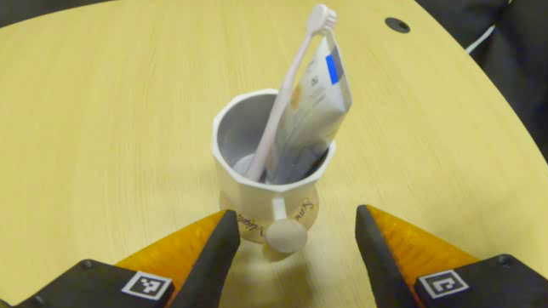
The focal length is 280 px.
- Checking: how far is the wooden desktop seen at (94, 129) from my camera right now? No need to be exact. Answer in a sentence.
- The depth of the wooden desktop seen at (94, 129) is 10 inches.
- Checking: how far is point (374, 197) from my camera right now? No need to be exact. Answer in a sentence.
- The depth of point (374, 197) is 11 inches.
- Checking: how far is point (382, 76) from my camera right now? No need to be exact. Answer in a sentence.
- The depth of point (382, 76) is 14 inches.
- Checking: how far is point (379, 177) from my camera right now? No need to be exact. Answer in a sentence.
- The depth of point (379, 177) is 11 inches.
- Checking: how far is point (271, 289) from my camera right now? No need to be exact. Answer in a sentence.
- The depth of point (271, 289) is 9 inches.
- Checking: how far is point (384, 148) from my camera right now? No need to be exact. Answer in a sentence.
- The depth of point (384, 148) is 12 inches.
